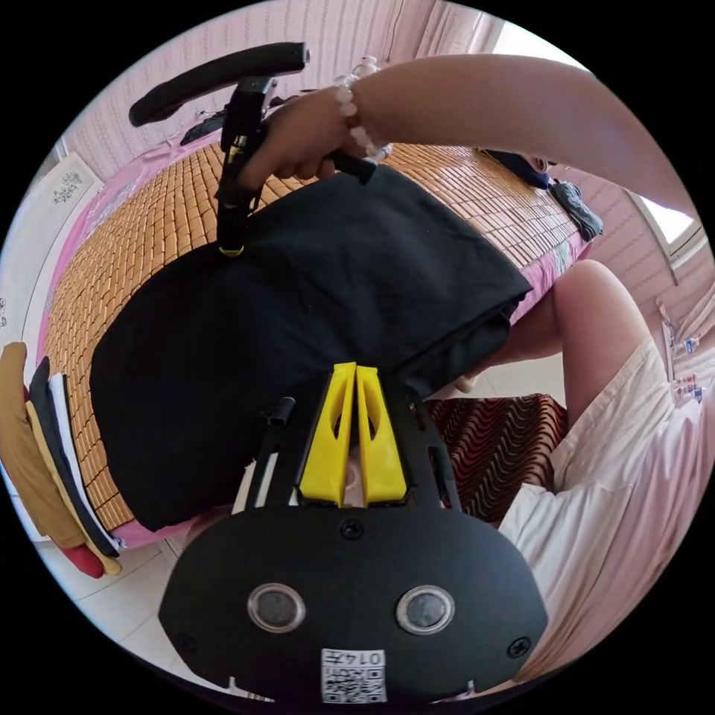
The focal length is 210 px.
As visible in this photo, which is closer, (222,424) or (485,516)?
(222,424)

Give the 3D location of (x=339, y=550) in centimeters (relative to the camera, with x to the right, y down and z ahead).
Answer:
(-0.5, 4.7, 4.0)

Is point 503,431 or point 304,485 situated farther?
point 503,431

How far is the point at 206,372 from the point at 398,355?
0.18m

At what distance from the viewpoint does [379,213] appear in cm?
23.7

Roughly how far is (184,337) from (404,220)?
30.1 centimetres

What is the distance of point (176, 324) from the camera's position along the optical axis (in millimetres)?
174

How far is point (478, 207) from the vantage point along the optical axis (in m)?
0.31

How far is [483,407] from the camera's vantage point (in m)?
0.39

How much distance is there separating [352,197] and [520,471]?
0.46 metres

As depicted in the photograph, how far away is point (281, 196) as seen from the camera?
26.4cm

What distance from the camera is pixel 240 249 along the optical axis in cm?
19.7

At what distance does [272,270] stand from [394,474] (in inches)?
8.59

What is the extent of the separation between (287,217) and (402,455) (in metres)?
0.29

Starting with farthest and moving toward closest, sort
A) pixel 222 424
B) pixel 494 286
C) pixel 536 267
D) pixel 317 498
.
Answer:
pixel 536 267, pixel 494 286, pixel 222 424, pixel 317 498

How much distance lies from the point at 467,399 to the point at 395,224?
0.41 meters

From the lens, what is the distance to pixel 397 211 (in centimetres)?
24.1

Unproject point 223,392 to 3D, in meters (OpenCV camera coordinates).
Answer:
(-0.125, 0.026, 0.168)

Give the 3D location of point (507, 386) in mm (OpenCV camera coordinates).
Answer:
(715, 109, 856)

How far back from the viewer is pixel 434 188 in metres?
0.31

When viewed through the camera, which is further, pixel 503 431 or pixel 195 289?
pixel 503 431

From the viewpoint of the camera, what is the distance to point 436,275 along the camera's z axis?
21.6 centimetres

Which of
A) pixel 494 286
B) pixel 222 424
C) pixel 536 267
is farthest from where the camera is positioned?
pixel 536 267
